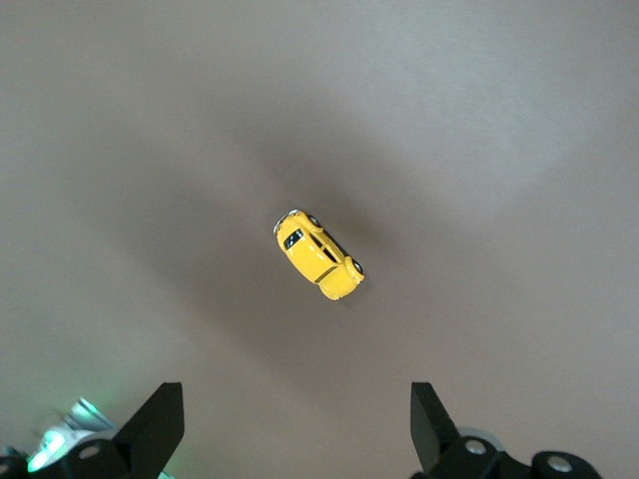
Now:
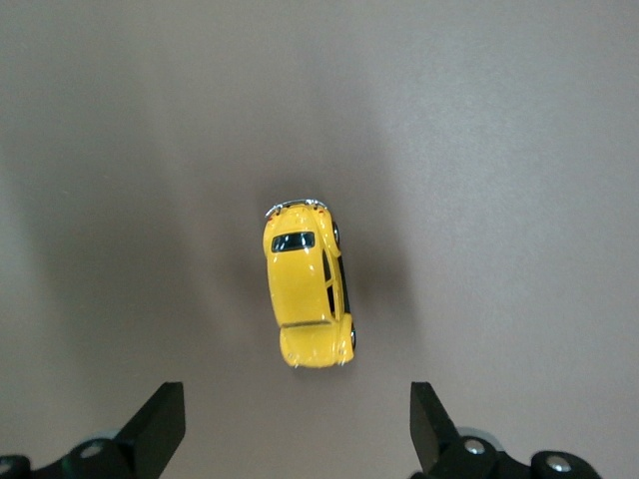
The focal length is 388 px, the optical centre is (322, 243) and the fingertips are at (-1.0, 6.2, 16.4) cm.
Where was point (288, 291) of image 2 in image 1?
[307, 264]
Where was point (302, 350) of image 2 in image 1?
[335, 290]
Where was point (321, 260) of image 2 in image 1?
[312, 240]
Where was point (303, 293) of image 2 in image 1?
[313, 260]
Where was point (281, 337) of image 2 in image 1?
[321, 289]
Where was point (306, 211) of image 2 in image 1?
[290, 219]
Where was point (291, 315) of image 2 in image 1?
[315, 275]
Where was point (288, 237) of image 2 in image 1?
[291, 237]
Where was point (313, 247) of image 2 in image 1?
[304, 236]
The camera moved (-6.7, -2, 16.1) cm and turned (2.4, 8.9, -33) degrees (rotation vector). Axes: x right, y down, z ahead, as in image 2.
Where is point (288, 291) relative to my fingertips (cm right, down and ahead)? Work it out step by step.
Same point in image 1: (307, 264)
Lens distortion: small
Corrected for the turn = (307, 264) rotated by (-2.4, -8.9, 33) degrees = (235, 251)
Shift in x = 235 - 288 = -53 px
Pixels from centre = 235 - 322 = -87 px
Depth = (focal length * move right - pixels from centre * move ahead) / shift = (388 * (-6.7) - (-87) * 16.1) / (-53) = (-2599.6 - (-1400.7)) / (-53) = -1198.9 / (-53) = 22.6 cm
Right of the camera = (x - centre x) * depth / focal length = (288 - 322) * 22.6 / 388 = -2.0 cm
Down from the camera = (y - centre y) * depth / focal length = (291 - 243) * 22.6 / 388 = 2.8 cm
From the fingertips = (right, down, depth) - fingertips = (-2.0, 2.8, 22.6) - (-1.0, 6.2, 16.4) = (-1.0, -3.4, 6.2) cm
Would closing now pinch that exact spot? no
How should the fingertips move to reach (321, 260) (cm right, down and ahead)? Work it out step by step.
Same point in image 1: (312, 240)
Lens distortion: small
Corrected for the turn = (312, 240) rotated by (-2.4, -8.9, 33) degrees = (253, 233)
Shift in x = 253 - 321 = -68 px
Pixels from centre = 253 - 322 = -69 px
Depth = (focal length * move right - pixels from centre * move ahead) / shift = (388 * (-6.7) - (-69) * 16.1) / (-68) = (-2599.6 - (-1110.9)) / (-68) = -1488.7 / (-68) = 21.9 cm
Right of the camera = (x - centre x) * depth / focal length = (321 - 322) * 21.9 / 388 = -0.1 cm
Down from the camera = (y - centre y) * depth / focal length = (260 - 243) * 21.9 / 388 = 1.0 cm
From the fingertips = (right, down, depth) - fingertips = (-0.1, 1.0, 21.9) - (-1.0, 6.2, 16.4) = (0.9, -5.2, 5.5) cm
Would closing now pinch that exact spot? no
